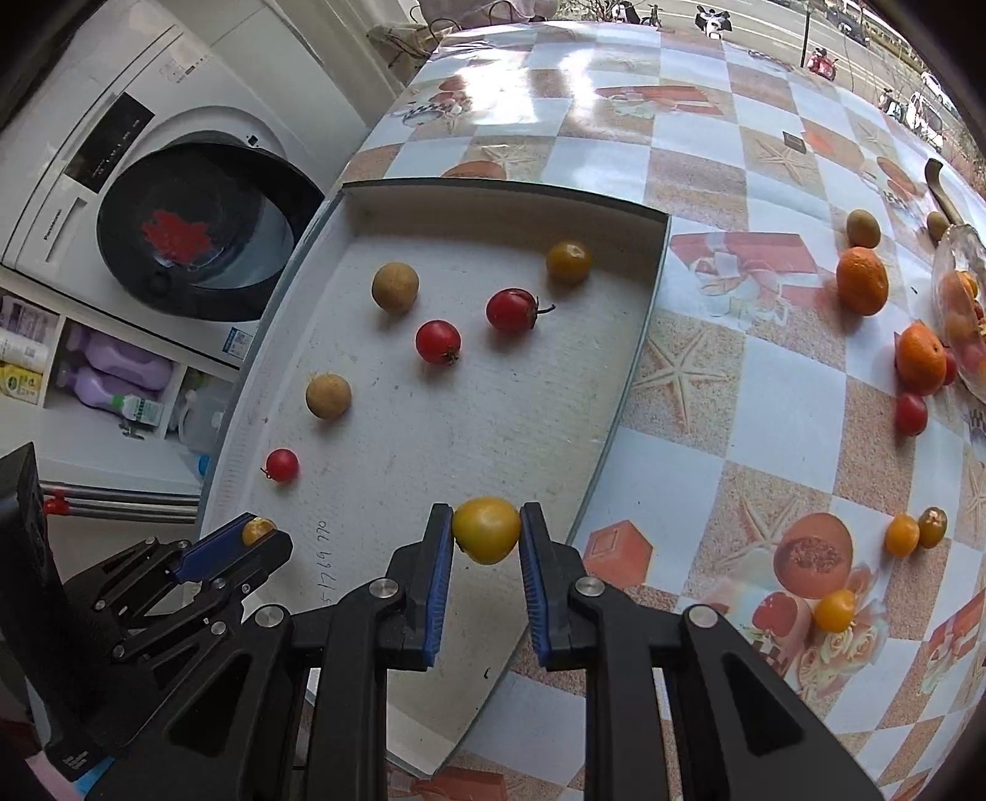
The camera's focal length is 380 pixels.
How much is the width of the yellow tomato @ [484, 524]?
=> I'd put it at 2.1 cm.
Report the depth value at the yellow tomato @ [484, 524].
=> Somewhere near 10.7 cm.
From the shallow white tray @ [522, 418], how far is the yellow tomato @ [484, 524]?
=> Approximately 7.5 cm.
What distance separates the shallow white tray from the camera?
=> It's about 17.3 cm away.
